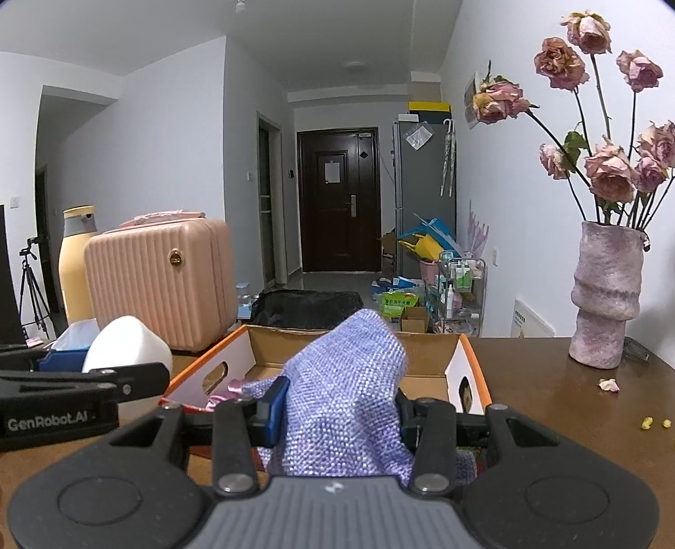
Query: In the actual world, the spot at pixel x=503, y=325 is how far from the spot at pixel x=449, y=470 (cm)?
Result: 173.8
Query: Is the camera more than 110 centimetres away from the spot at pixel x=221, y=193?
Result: yes
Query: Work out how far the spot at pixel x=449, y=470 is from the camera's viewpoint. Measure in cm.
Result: 5.7
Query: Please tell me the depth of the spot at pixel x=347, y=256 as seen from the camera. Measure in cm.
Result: 496.1
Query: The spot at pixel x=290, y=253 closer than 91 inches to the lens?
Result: no
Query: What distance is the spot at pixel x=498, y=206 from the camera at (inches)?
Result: 66.6
